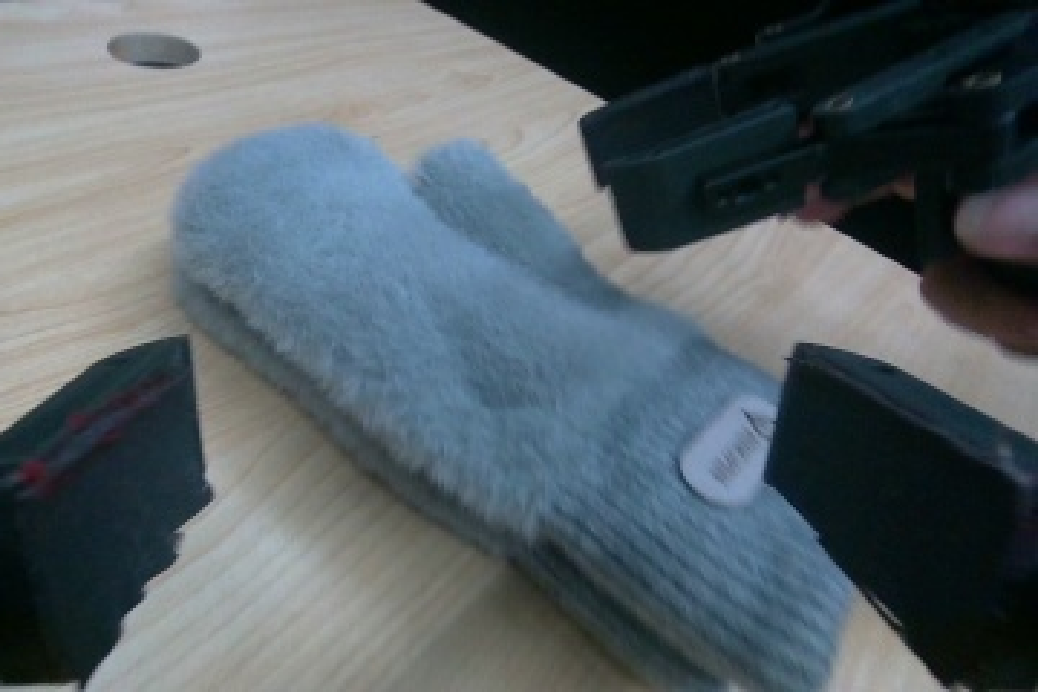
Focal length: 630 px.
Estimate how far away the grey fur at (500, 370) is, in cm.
16.5
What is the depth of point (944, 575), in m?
0.07
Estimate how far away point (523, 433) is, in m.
0.16
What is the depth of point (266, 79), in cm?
36.7
